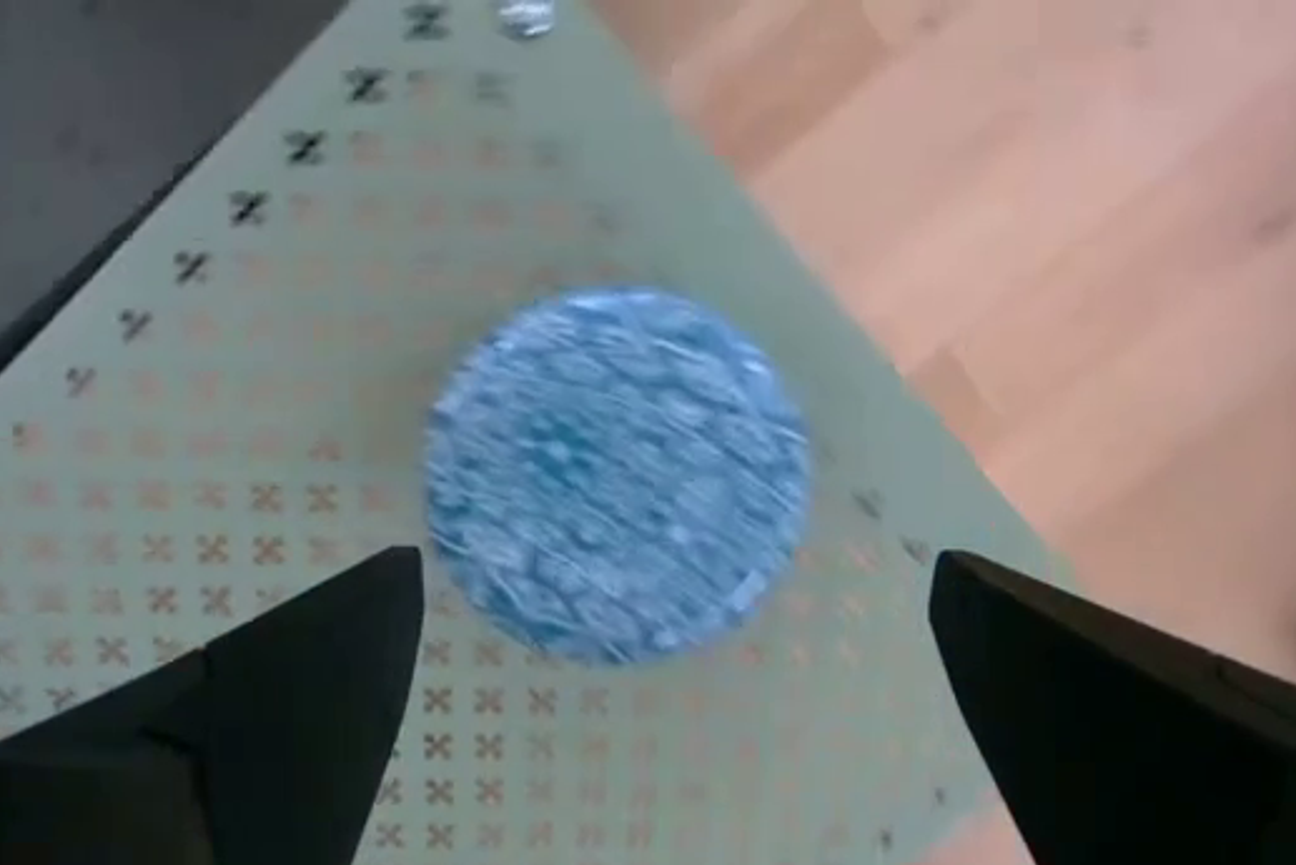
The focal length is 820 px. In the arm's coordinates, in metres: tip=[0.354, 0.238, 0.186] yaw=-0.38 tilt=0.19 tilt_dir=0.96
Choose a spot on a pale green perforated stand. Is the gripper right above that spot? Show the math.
Pale green perforated stand: at (171, 472)
Where the gripper would land: (665, 526)
Error right in the picture ≈ -0.096 m
Error up in the picture ≈ 0.004 m
Picture right, in the arm's axes = (cos(yaw), sin(yaw)) = (cos(-0.38), sin(-0.38)) = (0.929, -0.371)
Picture up, in the arm's axes = (-sin(yaw), cos(yaw)) = (0.371, 0.929)
Move = error right · picture right + error up · picture up = -0.096 · (0.929, -0.371) + 0.004 · (0.371, 0.929) = (-0.088, 0.039) m
Goal = tip + move = (0.354, 0.238) + (-0.088, 0.039) = (0.266, 0.277) m
Length of the move = √((-0.088)² + 0.039²) = 0.096 m
Lined up (within 0.02 m)? 0.096 ≥ 0.02, so no
